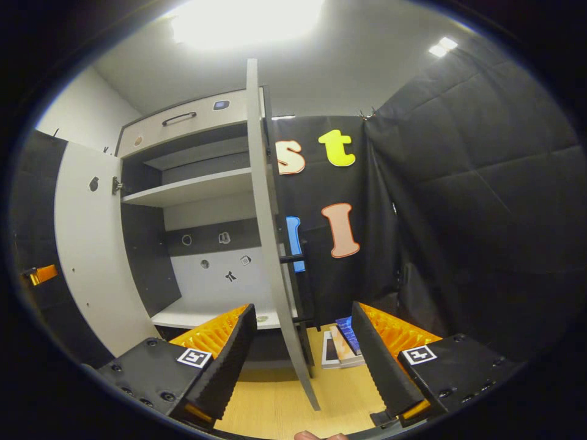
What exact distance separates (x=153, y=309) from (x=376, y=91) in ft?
6.16

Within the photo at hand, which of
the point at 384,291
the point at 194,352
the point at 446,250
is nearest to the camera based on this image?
the point at 194,352

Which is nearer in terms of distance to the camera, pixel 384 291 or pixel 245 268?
pixel 245 268

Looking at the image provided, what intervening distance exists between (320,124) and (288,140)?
255mm

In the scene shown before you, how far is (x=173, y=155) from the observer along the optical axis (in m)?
0.55

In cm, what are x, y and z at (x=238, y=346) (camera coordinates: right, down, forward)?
(-3.6, 8.9, 9.5)

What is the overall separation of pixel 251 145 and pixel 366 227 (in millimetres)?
976

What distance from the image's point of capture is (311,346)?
26.65 inches

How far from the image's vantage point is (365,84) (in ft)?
3.48

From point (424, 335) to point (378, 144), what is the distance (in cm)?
116.6

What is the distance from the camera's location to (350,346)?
0.55 m

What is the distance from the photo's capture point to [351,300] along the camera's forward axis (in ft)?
3.26

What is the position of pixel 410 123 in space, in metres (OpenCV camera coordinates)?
(0.534, -0.517, 0.689)

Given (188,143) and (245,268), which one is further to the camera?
(245,268)

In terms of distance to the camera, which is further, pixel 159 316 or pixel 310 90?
pixel 310 90

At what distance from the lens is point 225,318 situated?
11.9 cm

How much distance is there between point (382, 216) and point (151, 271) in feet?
3.74

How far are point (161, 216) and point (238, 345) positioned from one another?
776mm

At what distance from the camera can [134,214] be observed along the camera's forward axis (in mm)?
500

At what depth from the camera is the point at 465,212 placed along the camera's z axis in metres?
0.50

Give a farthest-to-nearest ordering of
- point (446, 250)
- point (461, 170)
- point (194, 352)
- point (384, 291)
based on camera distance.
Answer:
point (384, 291)
point (446, 250)
point (461, 170)
point (194, 352)

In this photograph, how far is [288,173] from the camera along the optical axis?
1.01 m

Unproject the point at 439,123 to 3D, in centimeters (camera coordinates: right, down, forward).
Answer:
(56.0, -43.4, 51.8)
